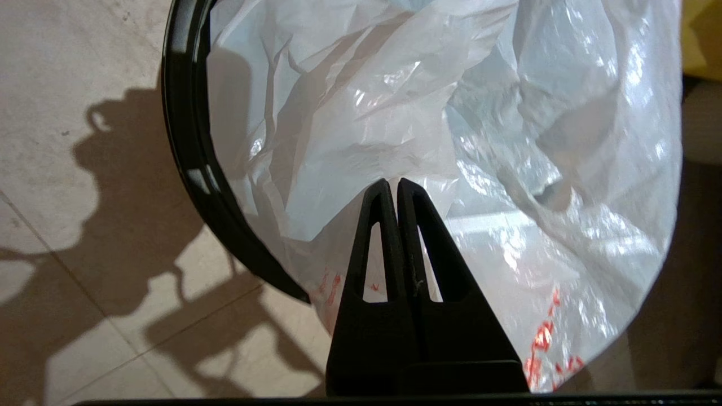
(1) So how far away from us is the spot at x=134, y=329 in this picture? Tell me briefly.
Solution: 0.452 m from the camera.
(2) Is the spot at x=246, y=291 nearer the camera than the spot at x=96, y=176 is?
Solution: nope
(3) What's the distance to the spot at x=310, y=355 from the camera position? Tell me briefly.
Solution: 0.554 m or so.
(4) Based on this photo, what's the distance between the spot at x=134, y=329 and the spot at x=310, y=355? Tell me briefly.
Solution: Somewhere around 0.238 m.
(5) How far does the camera sit from the spot at x=39, y=257? Tell me briefly.
Solution: 0.399 m from the camera.
